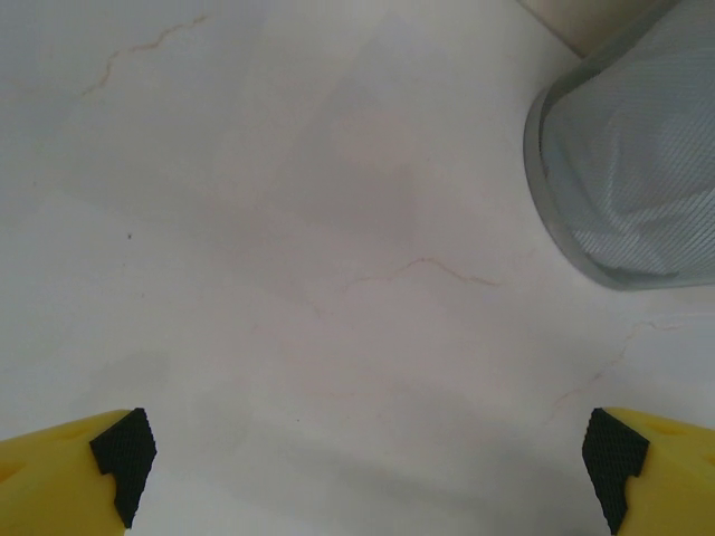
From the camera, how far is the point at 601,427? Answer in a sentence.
The photo places the point at 601,427 at a depth of 0.087 metres.
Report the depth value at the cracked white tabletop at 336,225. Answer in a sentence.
From where the picture was taken, the cracked white tabletop at 336,225 is about 0.283 metres away.
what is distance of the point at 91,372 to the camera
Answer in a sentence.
The camera is separated from the point at 91,372 by 0.209 metres.
